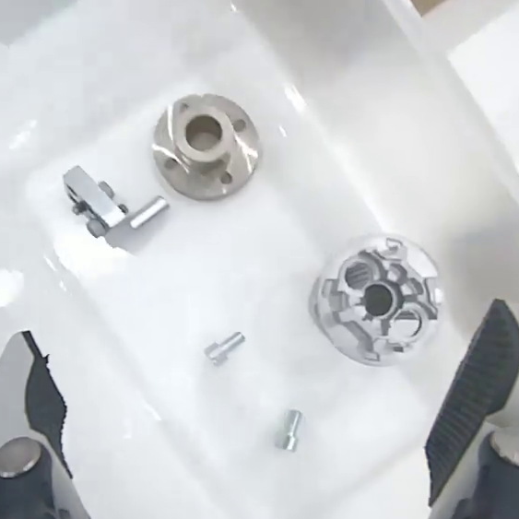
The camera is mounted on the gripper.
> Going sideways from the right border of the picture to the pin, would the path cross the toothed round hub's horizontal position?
yes
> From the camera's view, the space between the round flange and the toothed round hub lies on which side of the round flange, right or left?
right
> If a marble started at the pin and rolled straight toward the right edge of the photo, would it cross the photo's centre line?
yes
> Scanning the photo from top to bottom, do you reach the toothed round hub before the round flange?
no
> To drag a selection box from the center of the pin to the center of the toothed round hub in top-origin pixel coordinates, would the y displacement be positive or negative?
positive
